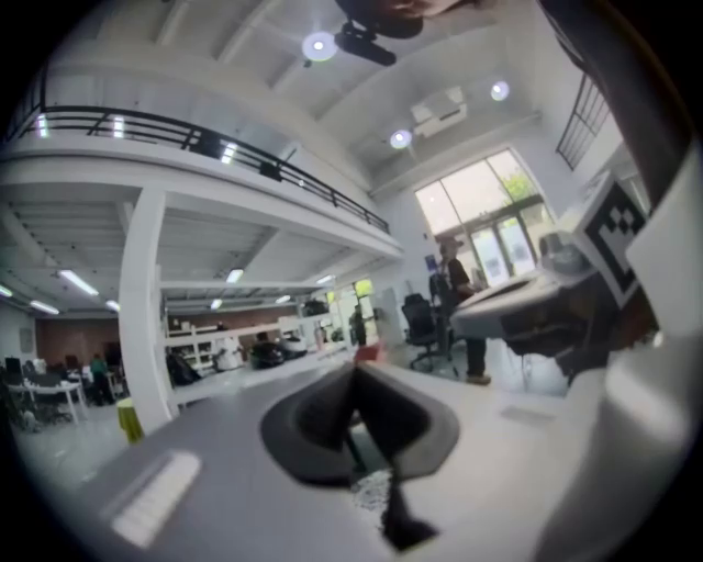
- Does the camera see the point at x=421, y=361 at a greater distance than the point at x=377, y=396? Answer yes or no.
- Yes
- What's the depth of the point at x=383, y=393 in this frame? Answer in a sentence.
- Judging by eye, the point at x=383, y=393 is 0.081 meters from the camera.
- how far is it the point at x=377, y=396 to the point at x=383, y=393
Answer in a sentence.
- The Euclidean distance from the point at x=377, y=396 to the point at x=383, y=393 measures 0.008 meters.
